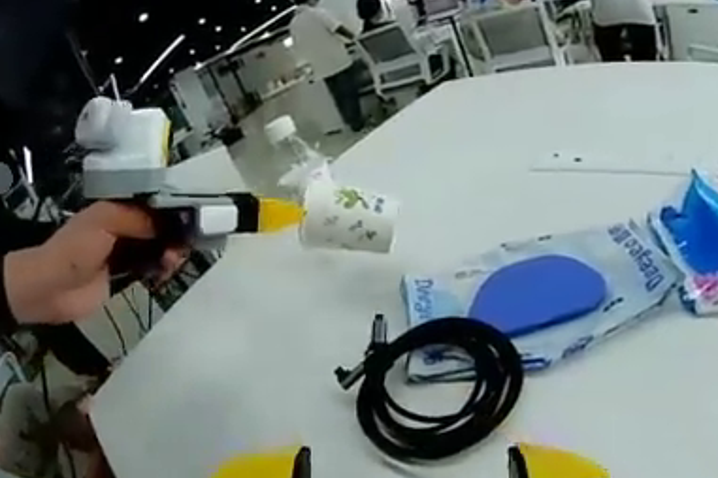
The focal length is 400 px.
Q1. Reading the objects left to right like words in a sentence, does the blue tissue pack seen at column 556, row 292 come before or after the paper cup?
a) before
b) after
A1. b

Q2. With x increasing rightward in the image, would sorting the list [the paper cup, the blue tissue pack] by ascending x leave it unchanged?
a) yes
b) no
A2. a

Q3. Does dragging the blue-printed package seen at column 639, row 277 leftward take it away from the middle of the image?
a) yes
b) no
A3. b

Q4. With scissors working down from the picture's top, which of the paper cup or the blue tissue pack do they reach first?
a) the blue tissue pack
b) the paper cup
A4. b

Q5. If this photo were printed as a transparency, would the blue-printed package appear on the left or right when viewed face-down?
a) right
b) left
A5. b

